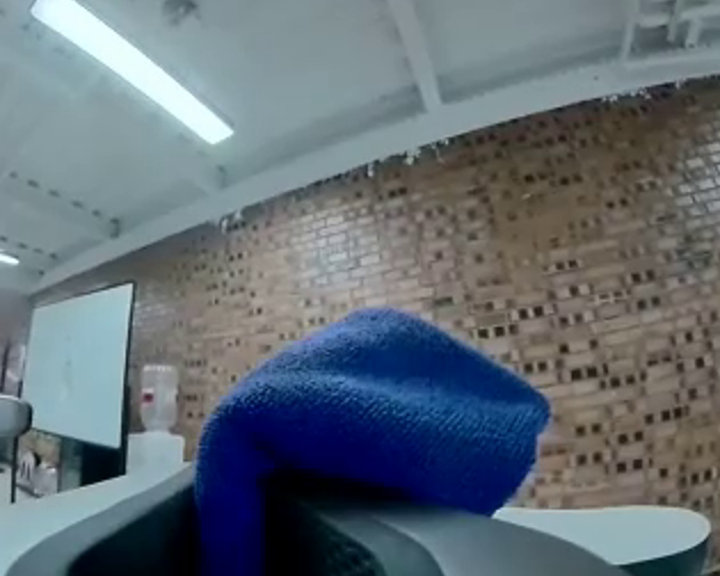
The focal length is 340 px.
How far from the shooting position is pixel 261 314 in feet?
7.415

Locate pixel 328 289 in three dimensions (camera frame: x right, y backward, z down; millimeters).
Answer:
(-195, -2173, 7)

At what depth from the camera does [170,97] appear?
148.0 cm

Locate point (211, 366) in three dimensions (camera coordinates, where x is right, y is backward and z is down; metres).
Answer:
(-1.030, -2.260, 0.580)

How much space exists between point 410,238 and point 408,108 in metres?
1.128

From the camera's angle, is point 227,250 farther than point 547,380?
Yes

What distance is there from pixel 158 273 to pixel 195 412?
4.373ft

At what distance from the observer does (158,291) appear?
103.70 inches

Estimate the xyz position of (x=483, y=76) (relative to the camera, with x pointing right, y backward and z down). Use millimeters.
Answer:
(954, -2319, -1453)

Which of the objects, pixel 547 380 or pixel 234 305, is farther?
pixel 234 305

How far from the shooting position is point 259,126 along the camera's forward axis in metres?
2.410

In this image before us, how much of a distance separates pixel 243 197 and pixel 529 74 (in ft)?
7.632

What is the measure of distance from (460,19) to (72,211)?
3.776 m

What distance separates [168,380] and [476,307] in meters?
2.006

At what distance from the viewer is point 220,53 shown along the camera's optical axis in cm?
175.2

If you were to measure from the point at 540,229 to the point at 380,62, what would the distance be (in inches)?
55.54

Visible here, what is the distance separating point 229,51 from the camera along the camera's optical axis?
1.751 metres

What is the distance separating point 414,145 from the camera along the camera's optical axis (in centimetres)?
226.9

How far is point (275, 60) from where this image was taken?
190.8cm

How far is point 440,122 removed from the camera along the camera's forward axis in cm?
226.0
